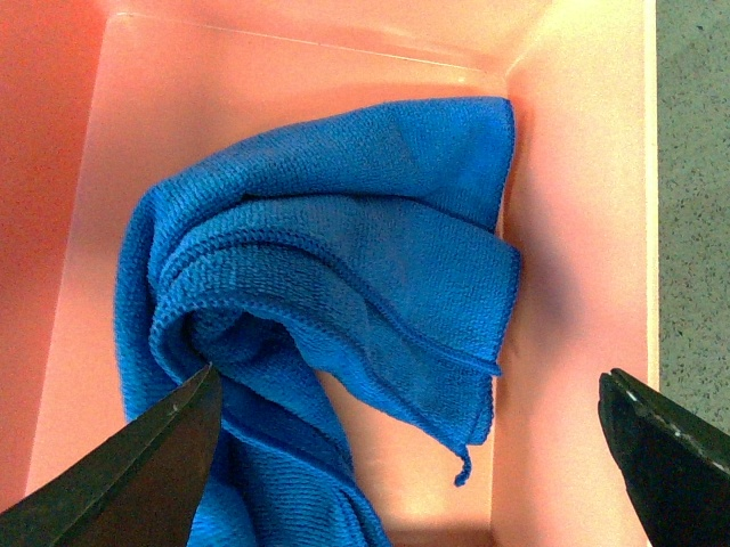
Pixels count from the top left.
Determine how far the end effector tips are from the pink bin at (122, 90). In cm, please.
Around 23.5 cm, I'd say.
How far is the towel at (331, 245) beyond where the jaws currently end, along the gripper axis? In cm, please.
Around 7.7 cm to go.
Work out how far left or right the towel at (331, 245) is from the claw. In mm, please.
21 mm to the left.
